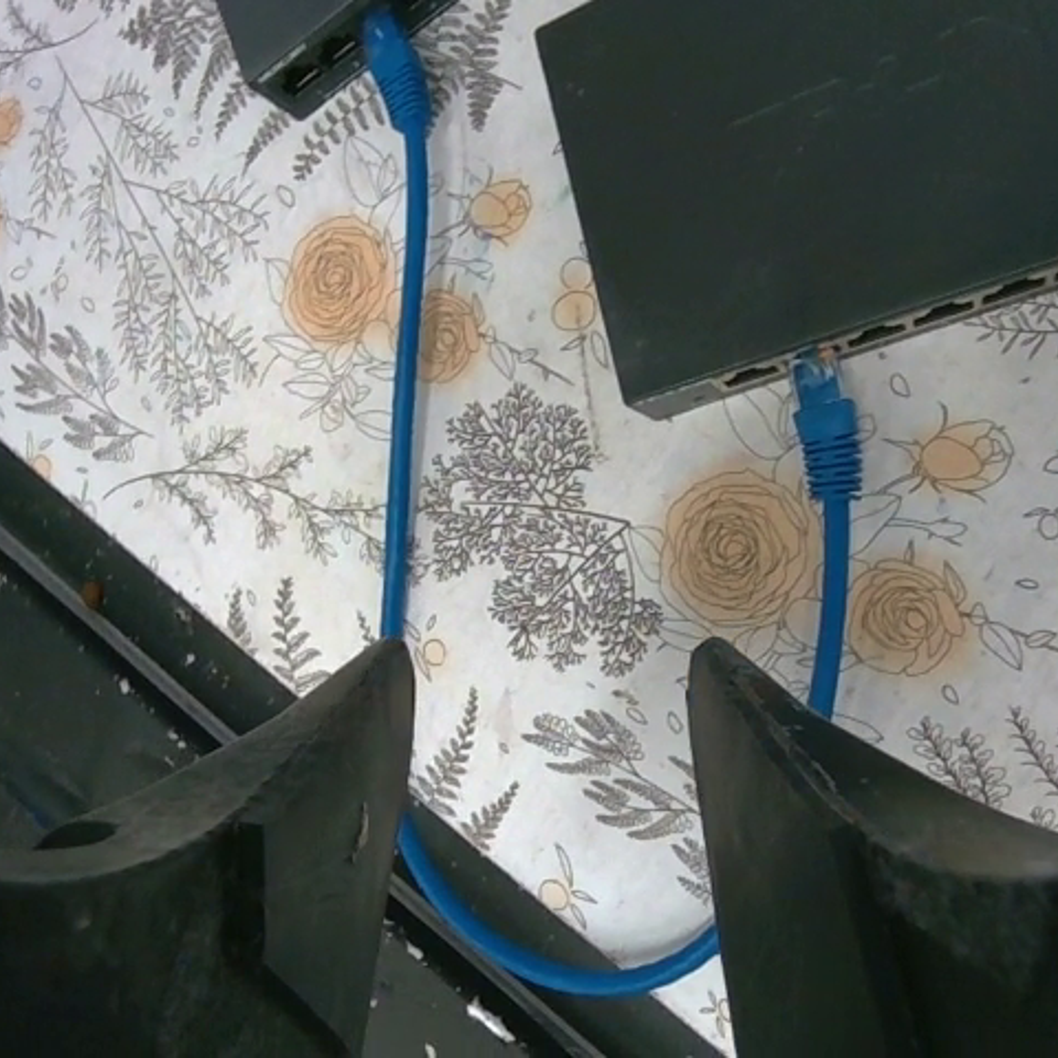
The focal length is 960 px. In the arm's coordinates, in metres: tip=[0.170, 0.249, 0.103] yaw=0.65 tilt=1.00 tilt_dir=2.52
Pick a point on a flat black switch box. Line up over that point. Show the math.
Flat black switch box: at (977, 155)
Where the gripper would land: (717, 635)
Gap right in the image: about 0.063 m
Gap up in the image: about 0.099 m
Image right, in the arm's axes = (cos(yaw), sin(yaw)) = (cos(0.65), sin(0.65)) = (0.796, 0.605)
Image up, in the arm's axes = (-sin(yaw), cos(yaw)) = (-0.605, 0.796)
Move = gap right * image right + gap up * image up = 0.063 * (0.796, 0.605) + 0.099 * (-0.605, 0.796) = (-0.010, 0.117) m
Target = tip + move = (0.170, 0.249) + (-0.010, 0.117) = (0.160, 0.366) m
Distance to move = sqrt((-0.010)^2 + 0.117^2) = 0.117 m
Lined up to begin with (within 0.02 m)? 0.117 >= 0.02, so no
